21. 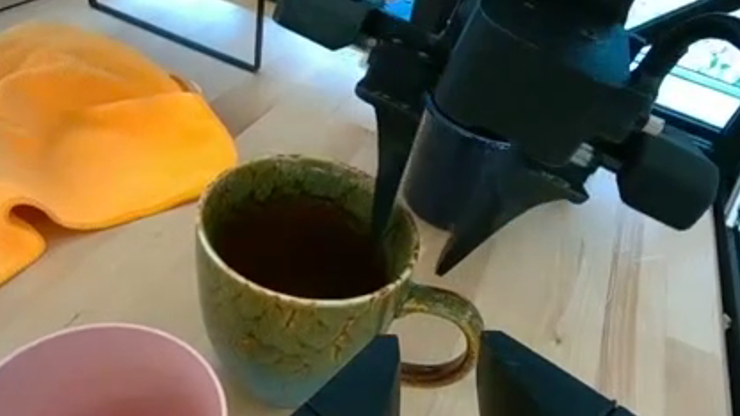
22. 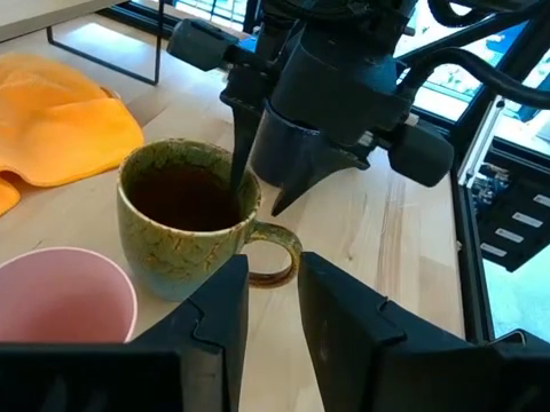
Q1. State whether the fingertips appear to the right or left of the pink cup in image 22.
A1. right

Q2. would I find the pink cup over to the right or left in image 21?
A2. left

